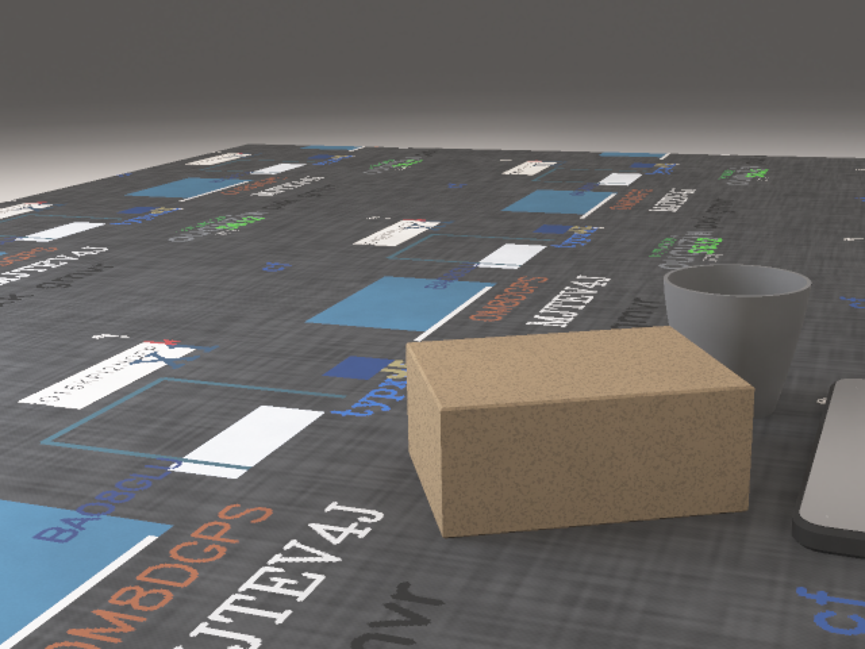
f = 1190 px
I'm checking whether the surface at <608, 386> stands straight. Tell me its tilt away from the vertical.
Roughly 90°

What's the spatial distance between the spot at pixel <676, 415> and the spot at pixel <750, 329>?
Roughly 9.0cm

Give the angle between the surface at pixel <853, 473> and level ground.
Roughly 0°

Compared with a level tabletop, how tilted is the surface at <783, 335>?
Roughly 79°

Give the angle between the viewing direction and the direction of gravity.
Roughly 75°

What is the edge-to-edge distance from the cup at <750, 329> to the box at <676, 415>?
Roughly 1.6cm

